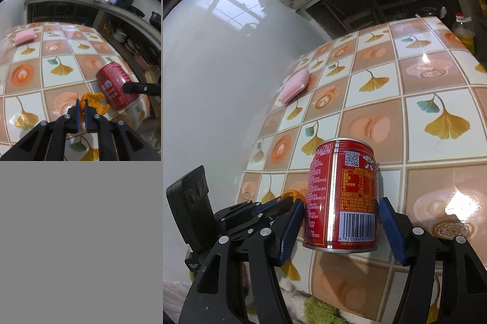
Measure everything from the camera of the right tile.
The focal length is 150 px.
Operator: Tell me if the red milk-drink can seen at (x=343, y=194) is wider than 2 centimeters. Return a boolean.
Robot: True
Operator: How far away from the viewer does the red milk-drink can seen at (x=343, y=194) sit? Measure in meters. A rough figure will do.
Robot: 0.10
